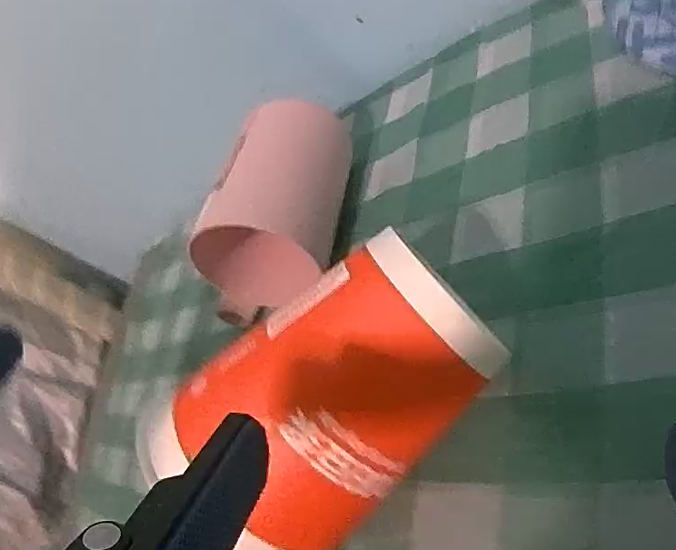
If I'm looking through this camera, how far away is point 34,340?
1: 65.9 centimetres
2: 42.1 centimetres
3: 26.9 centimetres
1: 65.9 centimetres
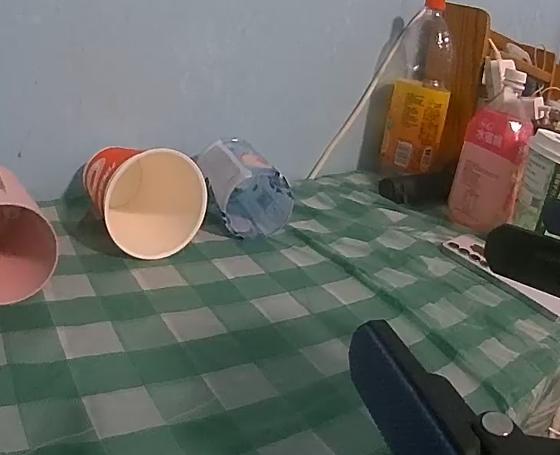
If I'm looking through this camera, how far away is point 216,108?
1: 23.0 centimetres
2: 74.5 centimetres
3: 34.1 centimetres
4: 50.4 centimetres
4: 50.4 centimetres
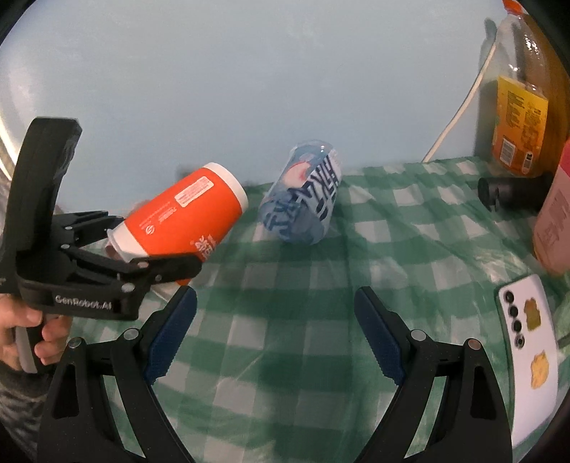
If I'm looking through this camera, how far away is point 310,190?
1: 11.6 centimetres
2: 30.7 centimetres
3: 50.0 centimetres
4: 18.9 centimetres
4: 18.9 centimetres
